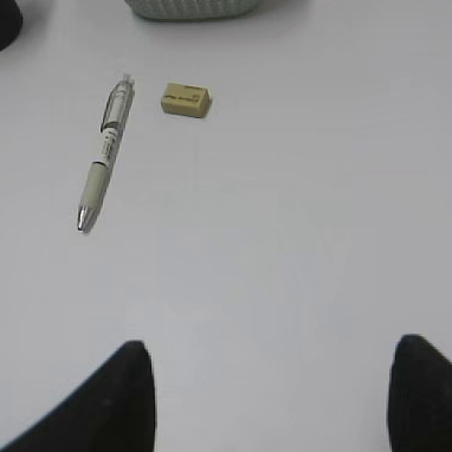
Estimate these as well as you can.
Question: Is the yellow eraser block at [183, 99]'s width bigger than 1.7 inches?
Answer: No.

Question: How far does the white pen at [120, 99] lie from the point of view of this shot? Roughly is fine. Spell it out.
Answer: Eighteen inches.

